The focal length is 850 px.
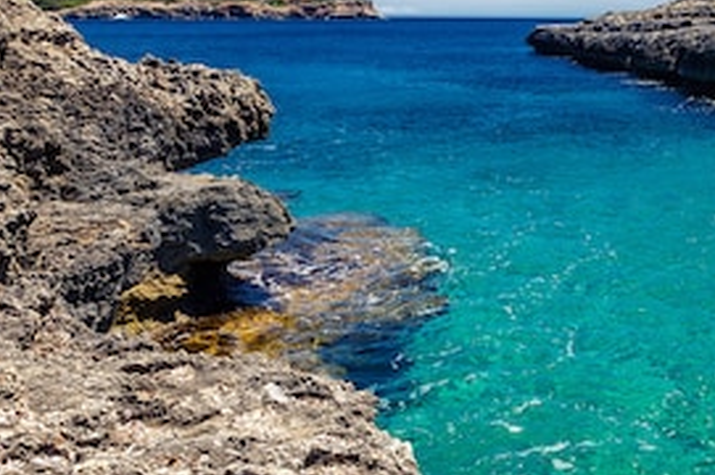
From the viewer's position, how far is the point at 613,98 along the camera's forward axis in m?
62.8

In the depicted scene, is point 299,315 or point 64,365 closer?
point 64,365

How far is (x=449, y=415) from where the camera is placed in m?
14.9

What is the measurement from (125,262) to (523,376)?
7.32 m

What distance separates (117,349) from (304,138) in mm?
38655

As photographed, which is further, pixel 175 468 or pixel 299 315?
pixel 299 315

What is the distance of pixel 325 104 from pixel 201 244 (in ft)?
160

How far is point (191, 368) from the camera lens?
9191 mm

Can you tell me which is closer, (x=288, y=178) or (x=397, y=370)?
(x=397, y=370)

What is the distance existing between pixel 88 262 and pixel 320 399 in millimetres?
7048

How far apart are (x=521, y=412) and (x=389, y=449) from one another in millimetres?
7625

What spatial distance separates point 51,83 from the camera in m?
16.9

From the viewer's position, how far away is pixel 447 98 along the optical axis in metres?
68.0

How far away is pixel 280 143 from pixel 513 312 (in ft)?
93.8

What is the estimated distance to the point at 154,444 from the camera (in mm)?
7486

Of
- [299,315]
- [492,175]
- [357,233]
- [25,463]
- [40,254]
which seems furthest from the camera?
[492,175]

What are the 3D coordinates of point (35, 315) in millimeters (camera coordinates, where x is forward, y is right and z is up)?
(9846, -3250, -786)

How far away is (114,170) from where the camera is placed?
17.3 m

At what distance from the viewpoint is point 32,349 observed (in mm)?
9281

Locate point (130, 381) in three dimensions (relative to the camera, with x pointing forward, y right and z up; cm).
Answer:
(866, -204, -133)

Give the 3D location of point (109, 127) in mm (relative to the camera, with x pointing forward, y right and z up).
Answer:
(17675, -4623, 2154)

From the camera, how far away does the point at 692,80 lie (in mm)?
66657

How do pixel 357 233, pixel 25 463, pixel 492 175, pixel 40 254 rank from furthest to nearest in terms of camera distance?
pixel 492 175 → pixel 357 233 → pixel 40 254 → pixel 25 463
